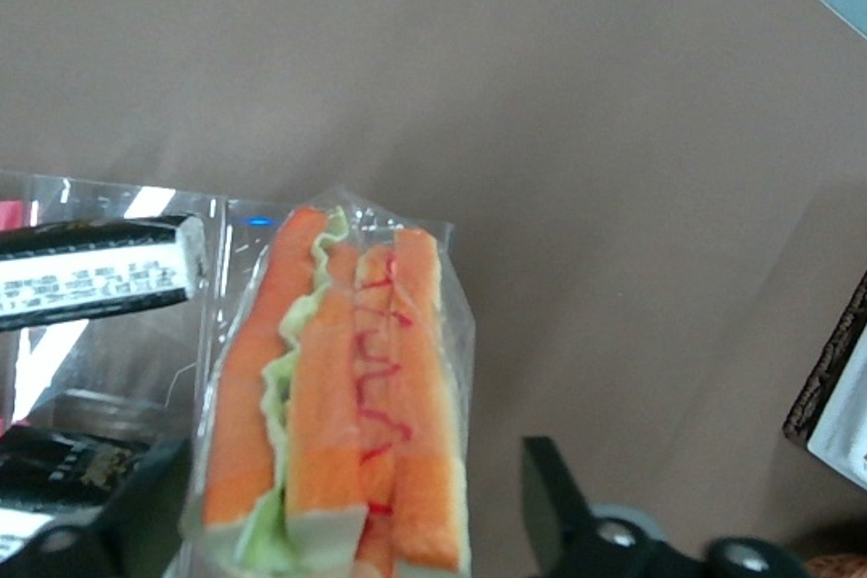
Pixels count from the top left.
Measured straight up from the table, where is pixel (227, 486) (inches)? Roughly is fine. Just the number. 10
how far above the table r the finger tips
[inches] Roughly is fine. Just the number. 8
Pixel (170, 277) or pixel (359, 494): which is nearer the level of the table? pixel (170, 277)
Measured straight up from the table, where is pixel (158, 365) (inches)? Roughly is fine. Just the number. 0
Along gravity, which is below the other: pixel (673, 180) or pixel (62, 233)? pixel (673, 180)
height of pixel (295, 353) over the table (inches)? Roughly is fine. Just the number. 9
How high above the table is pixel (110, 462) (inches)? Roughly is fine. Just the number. 5
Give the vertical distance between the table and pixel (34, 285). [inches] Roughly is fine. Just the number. 6
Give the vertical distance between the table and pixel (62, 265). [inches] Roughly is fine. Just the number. 6
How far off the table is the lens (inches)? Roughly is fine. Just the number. 14
